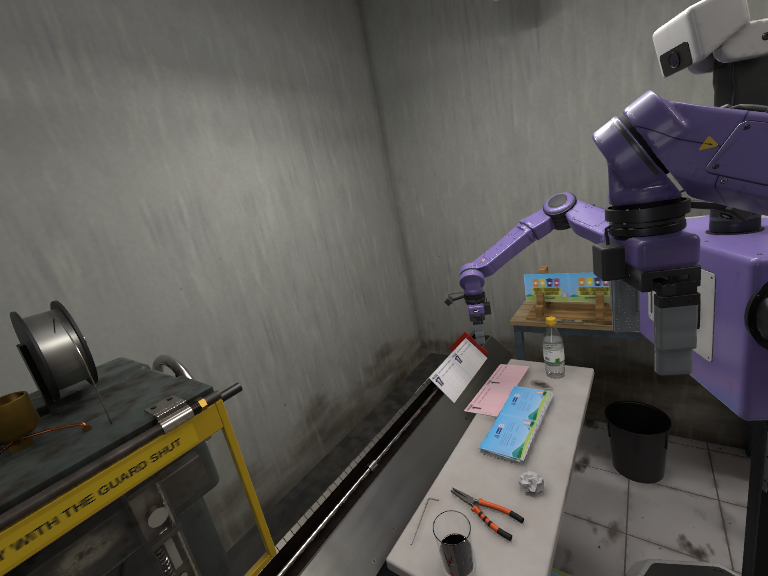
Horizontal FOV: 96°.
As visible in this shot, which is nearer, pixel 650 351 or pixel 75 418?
pixel 75 418

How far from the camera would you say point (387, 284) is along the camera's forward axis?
2168mm

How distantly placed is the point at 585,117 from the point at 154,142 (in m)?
1.714

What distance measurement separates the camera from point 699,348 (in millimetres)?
573

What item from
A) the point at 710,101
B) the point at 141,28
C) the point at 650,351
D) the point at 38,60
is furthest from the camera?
the point at 650,351

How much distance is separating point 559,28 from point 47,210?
1.969 m

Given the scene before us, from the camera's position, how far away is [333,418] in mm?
1787

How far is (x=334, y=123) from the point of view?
1807 millimetres

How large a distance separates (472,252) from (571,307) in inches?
29.60

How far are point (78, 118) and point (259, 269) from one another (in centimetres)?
70.7

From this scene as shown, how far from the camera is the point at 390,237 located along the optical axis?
2.197 metres

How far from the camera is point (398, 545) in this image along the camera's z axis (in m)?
0.745

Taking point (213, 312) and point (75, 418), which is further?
point (213, 312)

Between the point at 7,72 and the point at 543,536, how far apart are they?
5.450 feet

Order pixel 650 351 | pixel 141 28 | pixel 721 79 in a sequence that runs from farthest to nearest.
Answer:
pixel 650 351 > pixel 141 28 > pixel 721 79

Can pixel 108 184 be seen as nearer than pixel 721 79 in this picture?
No

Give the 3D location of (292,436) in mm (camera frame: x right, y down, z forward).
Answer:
(-416, 675, 1580)

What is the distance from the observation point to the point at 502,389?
1.197 meters

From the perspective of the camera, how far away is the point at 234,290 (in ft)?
4.468

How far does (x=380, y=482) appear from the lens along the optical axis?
871 mm

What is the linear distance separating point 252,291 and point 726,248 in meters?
1.387

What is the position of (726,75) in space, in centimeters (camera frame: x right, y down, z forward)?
(50.3, -31.2, 51.0)

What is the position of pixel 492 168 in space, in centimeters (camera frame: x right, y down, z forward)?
(57.1, -62.9, 182.8)
